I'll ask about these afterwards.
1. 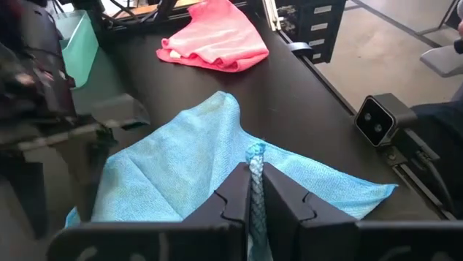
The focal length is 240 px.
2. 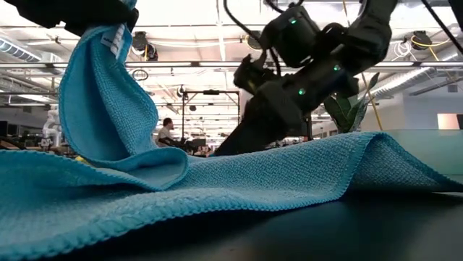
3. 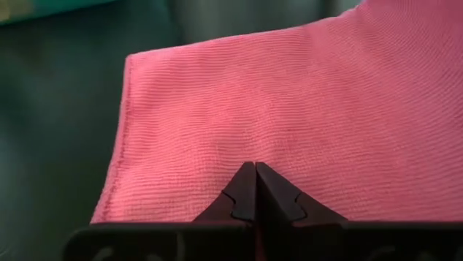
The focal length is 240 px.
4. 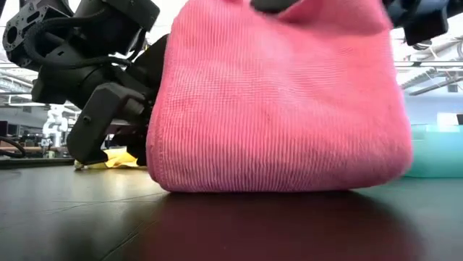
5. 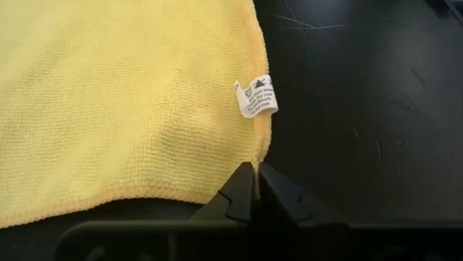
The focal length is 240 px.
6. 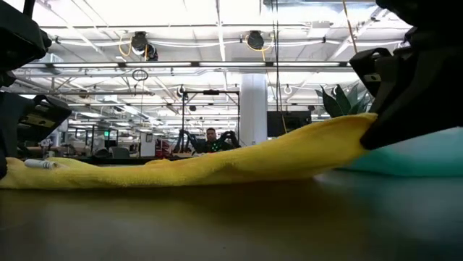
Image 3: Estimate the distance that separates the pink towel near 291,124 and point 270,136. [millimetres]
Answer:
13 mm.
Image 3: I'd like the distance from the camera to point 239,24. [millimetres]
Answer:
208 mm.
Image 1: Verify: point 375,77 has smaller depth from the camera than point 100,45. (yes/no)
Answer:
No.
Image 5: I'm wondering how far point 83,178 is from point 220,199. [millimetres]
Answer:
79 mm.
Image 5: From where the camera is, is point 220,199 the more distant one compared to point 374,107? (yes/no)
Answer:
No.
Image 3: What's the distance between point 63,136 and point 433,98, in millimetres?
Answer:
219 mm.
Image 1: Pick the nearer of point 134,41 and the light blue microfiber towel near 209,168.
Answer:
The light blue microfiber towel near 209,168.
